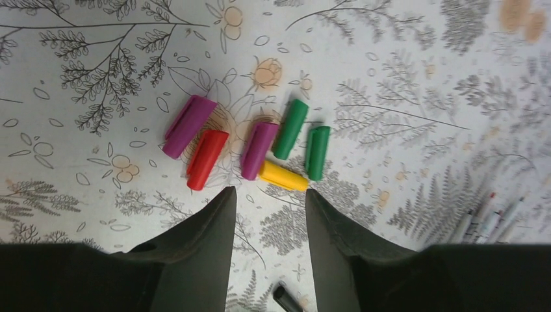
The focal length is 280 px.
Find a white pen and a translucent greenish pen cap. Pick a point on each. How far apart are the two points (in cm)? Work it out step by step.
White pen: at (509, 216), depth: about 36.9 cm
Translucent greenish pen cap: at (297, 112), depth: about 18.6 cm
Offset in the image plane: about 31.6 cm
Depth offset = 36.9 - 18.6 = 18.3 cm
Straight-line distance = sqrt(offset in the image plane^2 + depth offset^2) = sqrt(31.6^2 + 18.3^2) = 36.5 cm
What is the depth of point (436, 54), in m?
0.228
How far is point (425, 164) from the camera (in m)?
0.272
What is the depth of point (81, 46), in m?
0.138
